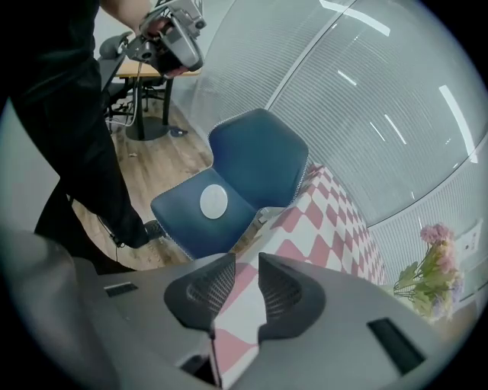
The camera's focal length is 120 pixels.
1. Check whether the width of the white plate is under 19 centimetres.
Yes
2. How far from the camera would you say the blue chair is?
The depth at the blue chair is 48.8 centimetres.
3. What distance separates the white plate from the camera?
From the viewpoint of this photo, the white plate is 54.4 centimetres away.
